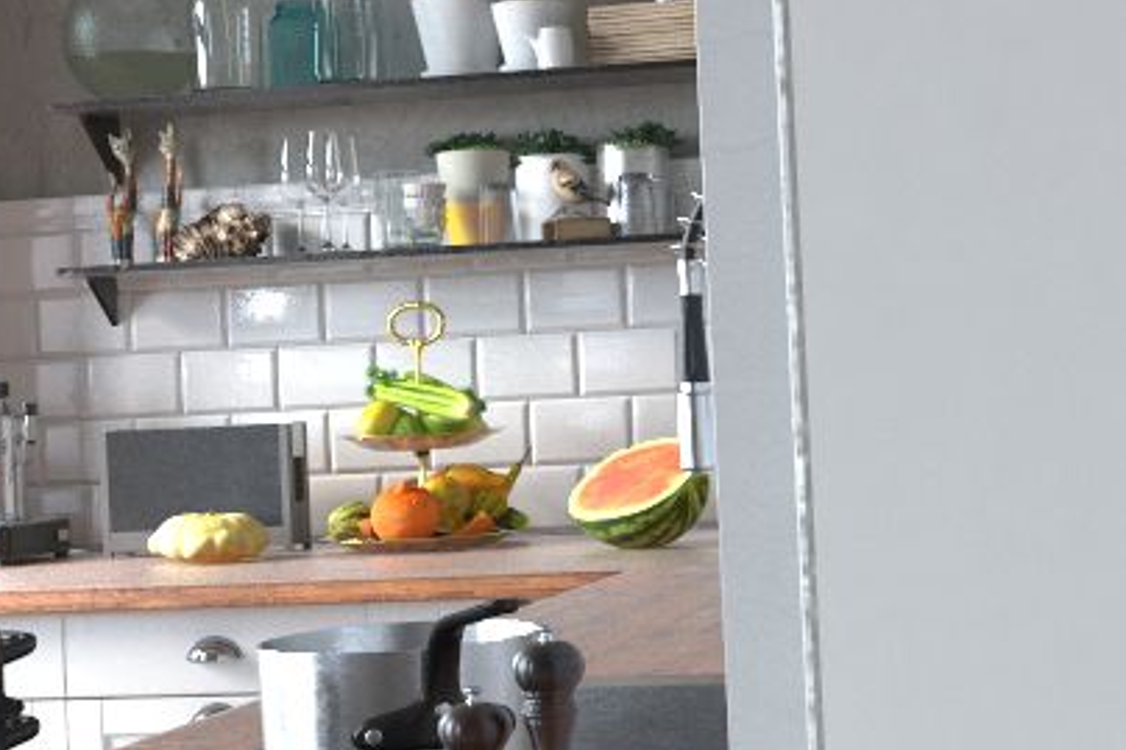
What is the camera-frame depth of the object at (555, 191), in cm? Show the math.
Edges: (541, 129), (541, 237)
Physical span across the line of sight ≈ 19.5 cm
Span in pixels = 237 − 129 = 108 px
Focal length ≈ 2470 px
Distance = focal length × physical span / span in pixels = 2470 × 19.5 / 108 = 446.0 cm
